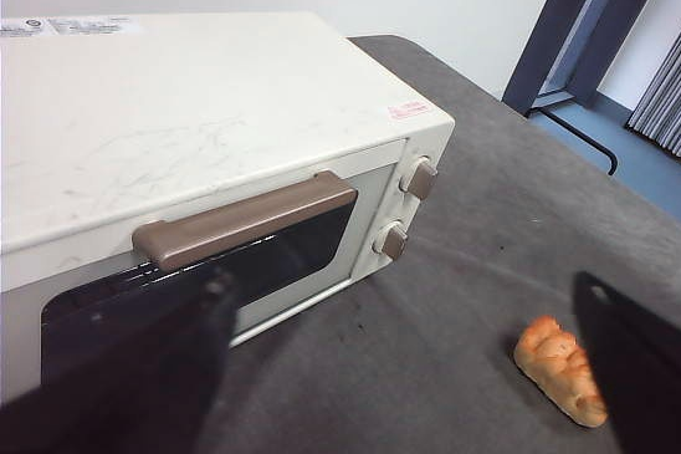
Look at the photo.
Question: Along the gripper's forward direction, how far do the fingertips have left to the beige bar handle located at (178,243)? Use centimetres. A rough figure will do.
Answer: 15 centimetres.

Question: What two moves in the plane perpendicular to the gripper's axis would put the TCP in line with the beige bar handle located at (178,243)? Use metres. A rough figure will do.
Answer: 0.12 metres to the left, then 0.07 metres down.

